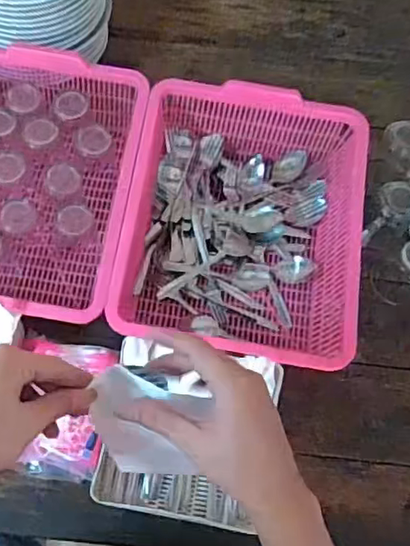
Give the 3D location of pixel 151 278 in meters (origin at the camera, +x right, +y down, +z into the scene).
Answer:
(-0.077, 0.010, 0.801)

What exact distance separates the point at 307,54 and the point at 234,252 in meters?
0.45

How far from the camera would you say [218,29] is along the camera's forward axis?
3.455 ft

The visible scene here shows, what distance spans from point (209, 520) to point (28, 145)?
0.55 m

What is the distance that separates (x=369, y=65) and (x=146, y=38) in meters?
0.40

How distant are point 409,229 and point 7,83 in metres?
0.60

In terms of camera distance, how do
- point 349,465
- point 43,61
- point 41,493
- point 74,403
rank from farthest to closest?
point 43,61
point 349,465
point 41,493
point 74,403

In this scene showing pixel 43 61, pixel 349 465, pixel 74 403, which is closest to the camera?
pixel 74 403

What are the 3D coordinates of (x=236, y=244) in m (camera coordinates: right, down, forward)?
(0.044, -0.039, 0.838)

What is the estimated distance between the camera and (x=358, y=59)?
1087 millimetres

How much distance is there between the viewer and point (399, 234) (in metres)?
0.85

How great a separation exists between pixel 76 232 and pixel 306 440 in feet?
1.35

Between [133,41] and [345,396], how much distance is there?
688 millimetres

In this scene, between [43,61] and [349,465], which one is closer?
[349,465]

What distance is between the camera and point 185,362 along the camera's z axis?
1.463 feet

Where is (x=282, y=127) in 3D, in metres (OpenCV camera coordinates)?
(0.110, -0.212, 0.876)

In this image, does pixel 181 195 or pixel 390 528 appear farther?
pixel 181 195

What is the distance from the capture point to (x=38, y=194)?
2.599 ft

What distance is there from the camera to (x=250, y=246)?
0.84m

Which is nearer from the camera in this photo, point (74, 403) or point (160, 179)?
point (74, 403)

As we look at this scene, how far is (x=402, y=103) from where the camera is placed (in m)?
1.07

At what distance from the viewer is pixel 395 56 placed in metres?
1.08

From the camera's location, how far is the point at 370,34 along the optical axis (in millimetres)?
1091
